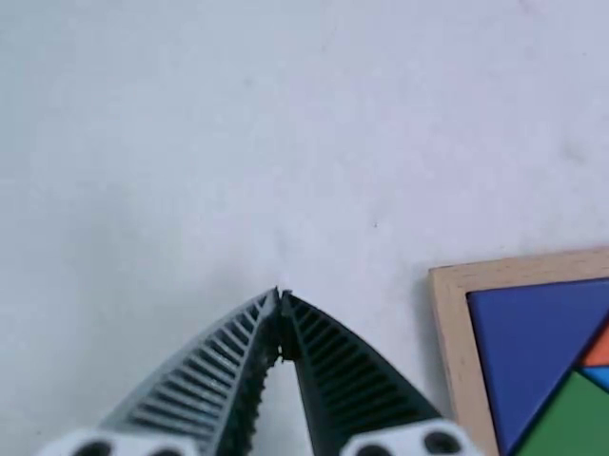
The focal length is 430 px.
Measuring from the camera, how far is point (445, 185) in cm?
16.1

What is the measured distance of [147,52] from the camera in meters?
0.212

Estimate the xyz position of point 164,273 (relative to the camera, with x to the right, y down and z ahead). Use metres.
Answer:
(-0.056, 0.018, 0.173)

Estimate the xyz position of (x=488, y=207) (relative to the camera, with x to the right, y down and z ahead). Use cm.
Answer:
(6.6, -0.8, 15.5)

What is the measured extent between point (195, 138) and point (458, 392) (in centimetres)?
14.4

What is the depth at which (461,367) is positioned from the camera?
135 millimetres

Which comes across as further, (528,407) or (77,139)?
(77,139)

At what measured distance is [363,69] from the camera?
0.184m

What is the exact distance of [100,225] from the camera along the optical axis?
18.6 cm

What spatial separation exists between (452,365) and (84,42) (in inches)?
9.05

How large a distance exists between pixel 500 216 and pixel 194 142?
0.128 meters

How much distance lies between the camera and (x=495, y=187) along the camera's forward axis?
0.157 m

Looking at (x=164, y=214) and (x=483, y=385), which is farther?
(x=164, y=214)

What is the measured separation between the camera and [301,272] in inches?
6.38

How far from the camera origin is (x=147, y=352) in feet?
0.539

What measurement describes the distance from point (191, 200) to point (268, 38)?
84 millimetres

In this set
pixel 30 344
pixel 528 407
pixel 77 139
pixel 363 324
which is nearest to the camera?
pixel 528 407

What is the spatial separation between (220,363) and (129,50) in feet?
0.594

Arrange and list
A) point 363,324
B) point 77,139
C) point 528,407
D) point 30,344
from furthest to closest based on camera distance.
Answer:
point 77,139, point 30,344, point 363,324, point 528,407

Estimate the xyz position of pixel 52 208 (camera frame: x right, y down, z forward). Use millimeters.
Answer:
(-113, -9, 194)

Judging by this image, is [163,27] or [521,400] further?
[163,27]

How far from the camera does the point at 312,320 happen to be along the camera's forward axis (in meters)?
0.115

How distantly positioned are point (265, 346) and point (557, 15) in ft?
0.569
